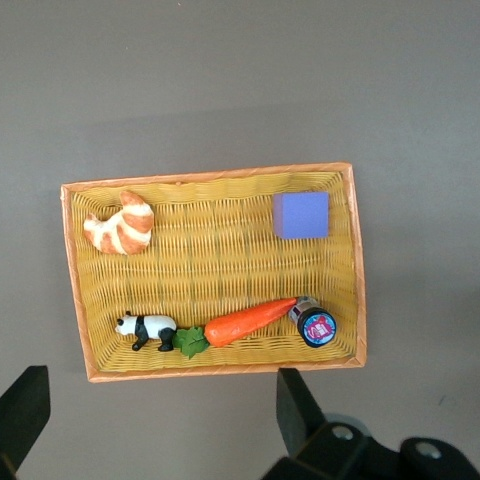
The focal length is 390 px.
Question: Would a 7.3 inches advance of the TCP along its approach vector fall short of the wide yellow basket at pixel (79, 281)? Yes or no?
Answer: Yes.

Question: can u tell if the wide yellow basket at pixel (79, 281) is left or right of gripper
Answer: Left.

